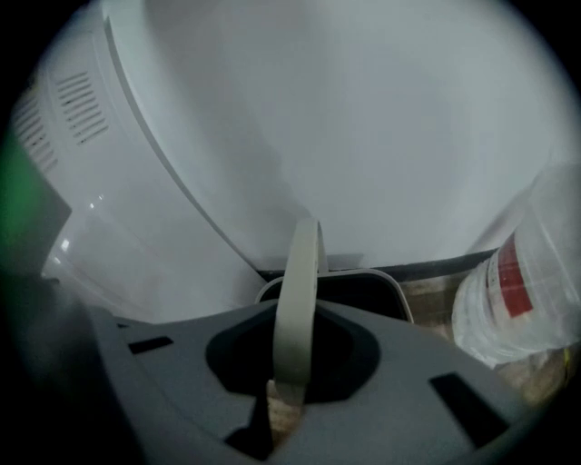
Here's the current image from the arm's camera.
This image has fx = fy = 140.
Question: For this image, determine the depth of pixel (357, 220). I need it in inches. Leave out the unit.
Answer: 8

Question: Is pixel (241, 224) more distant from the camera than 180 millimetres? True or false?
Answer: true

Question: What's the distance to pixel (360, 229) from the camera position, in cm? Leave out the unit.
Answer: 23

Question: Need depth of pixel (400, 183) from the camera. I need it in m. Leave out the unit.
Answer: 0.15

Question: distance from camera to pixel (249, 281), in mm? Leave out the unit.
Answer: 366

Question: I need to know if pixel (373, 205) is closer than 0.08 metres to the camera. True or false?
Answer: false

